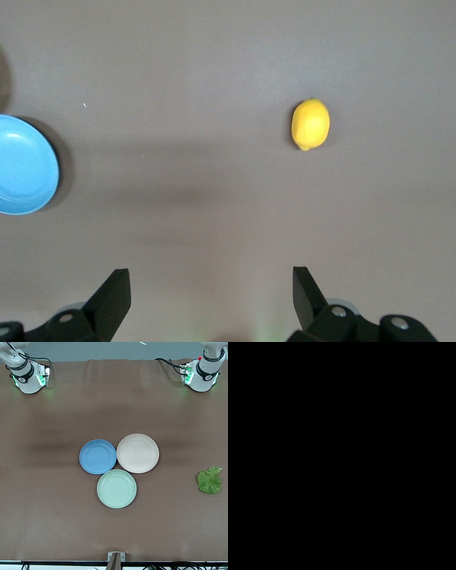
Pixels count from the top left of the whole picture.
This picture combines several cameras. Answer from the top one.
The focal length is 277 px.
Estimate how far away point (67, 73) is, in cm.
50.6
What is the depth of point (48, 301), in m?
0.626
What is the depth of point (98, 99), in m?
0.516
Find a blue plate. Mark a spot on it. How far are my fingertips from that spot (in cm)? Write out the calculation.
Where the fingertips would meet: pixel (211, 272), depth ≈ 16.4 cm
Blue plate: pixel (23, 166), depth ≈ 53.9 cm
Forward = object depth − fingertip depth = 53.9 − 16.4 = 37.5 cm
Right of the fingertips ≈ -39.7 cm
Down from the fingertips ≈ -7.1 cm
Total distance = √(forward² + right² + down²) = √(37.5² + (-39.7)² + (-7.1)²) = 55.1 cm
